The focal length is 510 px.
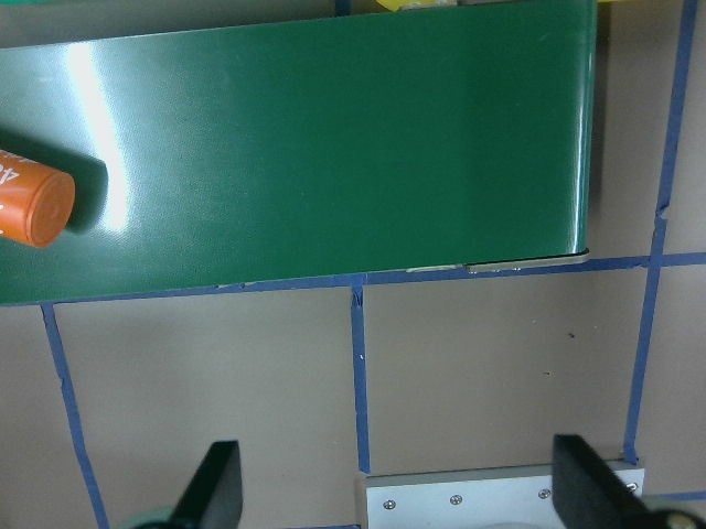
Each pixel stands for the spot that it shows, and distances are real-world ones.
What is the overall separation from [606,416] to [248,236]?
1.156 ft

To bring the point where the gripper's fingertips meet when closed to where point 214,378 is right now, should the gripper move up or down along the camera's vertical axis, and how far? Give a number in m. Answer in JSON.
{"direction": "down", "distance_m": 0.038}

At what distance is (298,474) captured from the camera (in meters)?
0.464

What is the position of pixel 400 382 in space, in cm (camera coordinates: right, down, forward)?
(3.9, 10.1, 43.7)

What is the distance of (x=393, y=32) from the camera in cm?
28.7

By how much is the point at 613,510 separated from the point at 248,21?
344 millimetres

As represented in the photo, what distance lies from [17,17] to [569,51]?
1.165ft

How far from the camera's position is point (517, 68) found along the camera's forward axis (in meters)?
0.295

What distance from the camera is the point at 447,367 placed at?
433mm

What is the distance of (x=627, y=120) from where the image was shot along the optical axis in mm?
372

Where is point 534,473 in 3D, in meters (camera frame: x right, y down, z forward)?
(0.162, 0.189, 0.463)

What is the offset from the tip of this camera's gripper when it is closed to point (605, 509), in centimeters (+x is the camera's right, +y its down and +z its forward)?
(4.4, -0.3, -4.7)

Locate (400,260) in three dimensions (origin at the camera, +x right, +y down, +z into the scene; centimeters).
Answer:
(2.9, -0.3, 32.8)

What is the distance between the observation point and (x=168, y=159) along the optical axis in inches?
12.04

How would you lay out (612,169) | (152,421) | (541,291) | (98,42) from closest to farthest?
1. (98,42)
2. (612,169)
3. (541,291)
4. (152,421)

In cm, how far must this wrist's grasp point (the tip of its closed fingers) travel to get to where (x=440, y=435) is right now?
31.6

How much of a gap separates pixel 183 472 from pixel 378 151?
1.119 ft

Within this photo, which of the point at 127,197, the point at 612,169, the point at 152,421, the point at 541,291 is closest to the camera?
the point at 127,197

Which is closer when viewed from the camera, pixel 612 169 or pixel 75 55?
pixel 75 55

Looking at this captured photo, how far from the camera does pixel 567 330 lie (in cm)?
42.5

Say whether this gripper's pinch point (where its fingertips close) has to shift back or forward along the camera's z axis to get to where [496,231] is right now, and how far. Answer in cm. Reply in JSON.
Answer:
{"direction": "forward", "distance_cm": 16.3}

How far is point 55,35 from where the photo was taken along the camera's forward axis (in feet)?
1.131

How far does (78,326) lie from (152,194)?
0.168 meters

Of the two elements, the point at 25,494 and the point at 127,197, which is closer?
the point at 127,197

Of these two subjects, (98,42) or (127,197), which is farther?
(127,197)

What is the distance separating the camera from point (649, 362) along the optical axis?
437 millimetres

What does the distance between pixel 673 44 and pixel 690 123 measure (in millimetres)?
58
